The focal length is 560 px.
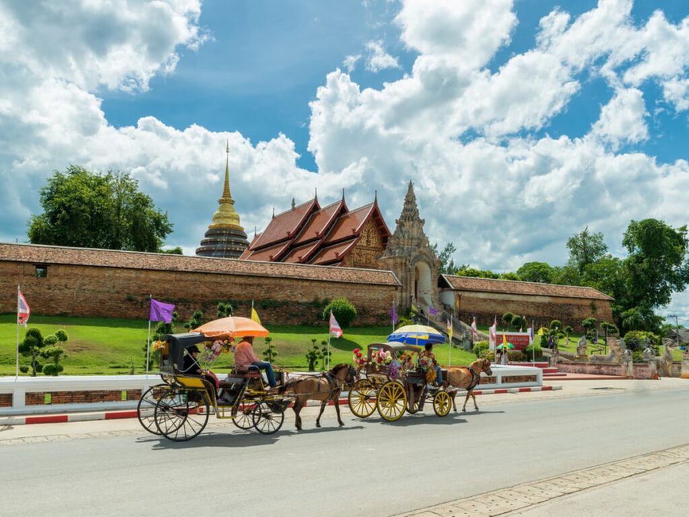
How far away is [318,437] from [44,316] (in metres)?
22.7

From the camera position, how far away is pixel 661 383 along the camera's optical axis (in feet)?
86.8

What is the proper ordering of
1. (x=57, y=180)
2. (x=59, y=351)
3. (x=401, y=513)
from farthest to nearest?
(x=57, y=180), (x=59, y=351), (x=401, y=513)

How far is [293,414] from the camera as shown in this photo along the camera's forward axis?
12.9m

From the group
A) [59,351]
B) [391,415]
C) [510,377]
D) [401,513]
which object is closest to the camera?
[401,513]

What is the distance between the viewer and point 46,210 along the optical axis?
46.0 meters

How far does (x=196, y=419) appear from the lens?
481 inches

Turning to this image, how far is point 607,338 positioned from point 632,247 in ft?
77.6

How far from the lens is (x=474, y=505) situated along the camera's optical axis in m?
5.84

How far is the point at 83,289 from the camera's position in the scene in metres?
28.8

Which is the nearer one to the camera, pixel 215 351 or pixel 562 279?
pixel 215 351

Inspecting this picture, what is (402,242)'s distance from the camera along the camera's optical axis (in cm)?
4241

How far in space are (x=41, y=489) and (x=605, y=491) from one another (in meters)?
6.33

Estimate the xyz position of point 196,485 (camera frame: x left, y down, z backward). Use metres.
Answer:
(1.69, 2.58, -6.35)

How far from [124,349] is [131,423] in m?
12.6

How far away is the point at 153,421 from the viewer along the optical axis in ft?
33.5

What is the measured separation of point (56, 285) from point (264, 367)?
22171mm

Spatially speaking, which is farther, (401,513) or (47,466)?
(47,466)

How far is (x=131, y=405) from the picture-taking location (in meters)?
12.7

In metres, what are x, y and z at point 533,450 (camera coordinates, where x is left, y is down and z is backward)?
(-3.00, 3.04, -8.85)

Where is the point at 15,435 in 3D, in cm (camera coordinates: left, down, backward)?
(572, 308, -970)

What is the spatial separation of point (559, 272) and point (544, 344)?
42.8m

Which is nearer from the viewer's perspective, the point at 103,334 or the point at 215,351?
the point at 215,351
